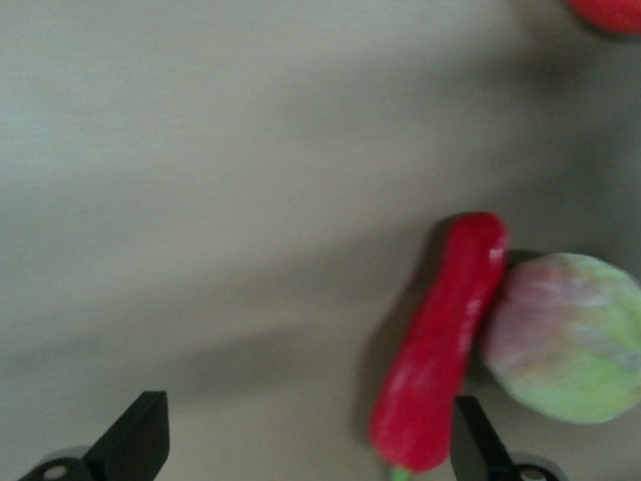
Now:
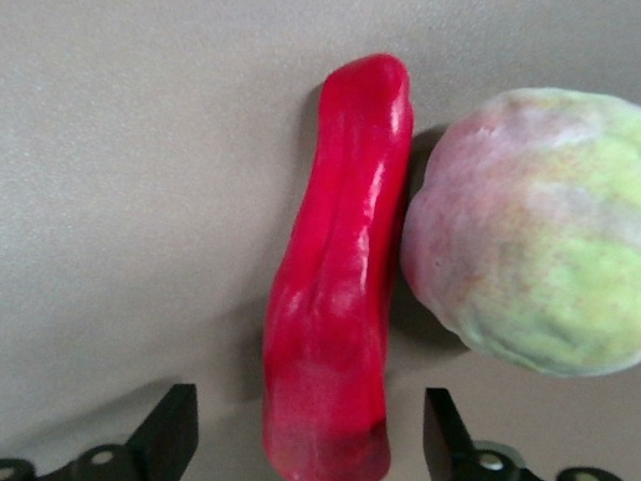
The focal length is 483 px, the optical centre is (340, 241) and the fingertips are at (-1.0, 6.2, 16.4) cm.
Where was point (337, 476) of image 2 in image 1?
[420, 457]
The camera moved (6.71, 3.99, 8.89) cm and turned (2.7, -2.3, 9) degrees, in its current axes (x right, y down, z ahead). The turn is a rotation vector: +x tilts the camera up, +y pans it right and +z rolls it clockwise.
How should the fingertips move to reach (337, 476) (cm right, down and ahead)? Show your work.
Same point in image 1: (420, 457)
Lens distortion: small
With the camera's turn undone = (420, 457) rotated by (-2.7, 2.3, -9) degrees = (478, 470)
Disparity in x = 478 - 337 = 141 px
Pixels from centre = 478 - 340 = 138 px
Depth = (focal length * move right - pixels from centre * move ahead) / disparity = (483 * 6.71 - 138 * 8.89) / 141 = (3240.93 - 1226.82) / 141 = 2014.11 / 141 = 14.3 cm
Right of the camera = (x - centre x) * depth / focal length = (337 - 340) * 14.3 / 483 = -0.1 cm
Down from the camera = (y - centre y) * depth / focal length = (476 - 241) * 14.3 / 483 = 7.0 cm
From the fingertips = (right, down, depth) - fingertips = (-0.1, 7.0, 14.3) - (-1.0, 6.2, 16.4) = (0.9, 0.8, -2.1) cm
If I closed now, would that point be between the fingertips? yes
